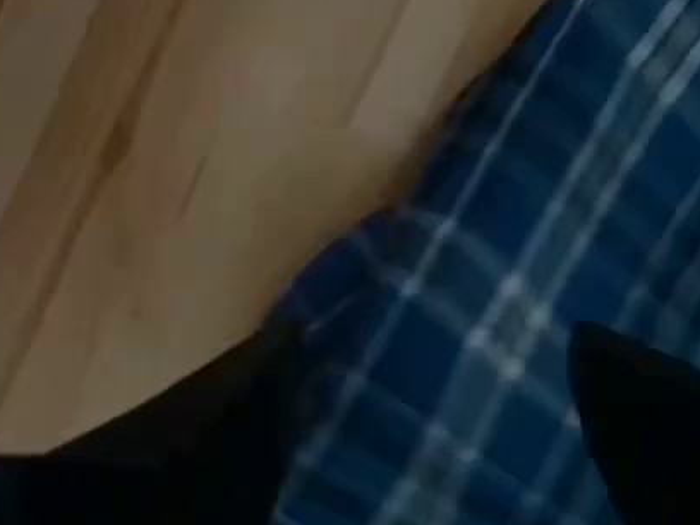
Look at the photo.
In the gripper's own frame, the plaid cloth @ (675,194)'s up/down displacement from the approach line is 7 mm up.
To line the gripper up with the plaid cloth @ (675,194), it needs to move 90 mm to the right.
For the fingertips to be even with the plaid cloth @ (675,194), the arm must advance 96 mm.
